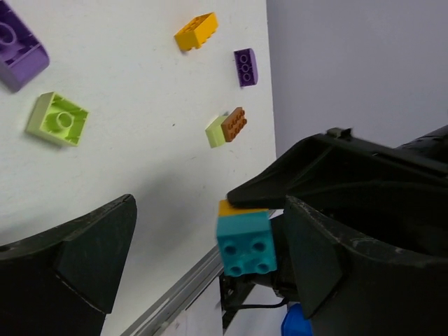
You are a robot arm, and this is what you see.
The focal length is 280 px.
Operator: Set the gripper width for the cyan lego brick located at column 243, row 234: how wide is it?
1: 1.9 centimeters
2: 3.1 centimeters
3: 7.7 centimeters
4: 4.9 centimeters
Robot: 2
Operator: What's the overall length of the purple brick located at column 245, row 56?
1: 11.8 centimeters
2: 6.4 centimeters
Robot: 2
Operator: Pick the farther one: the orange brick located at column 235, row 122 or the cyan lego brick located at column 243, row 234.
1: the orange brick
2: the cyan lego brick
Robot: 1
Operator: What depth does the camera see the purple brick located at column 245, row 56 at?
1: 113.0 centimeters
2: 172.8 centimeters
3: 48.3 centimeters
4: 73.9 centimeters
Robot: 3
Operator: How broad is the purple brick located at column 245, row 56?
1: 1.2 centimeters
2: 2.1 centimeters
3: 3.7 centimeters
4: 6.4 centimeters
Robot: 3
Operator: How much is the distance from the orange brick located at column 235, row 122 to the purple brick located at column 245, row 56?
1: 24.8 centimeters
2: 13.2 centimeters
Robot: 2
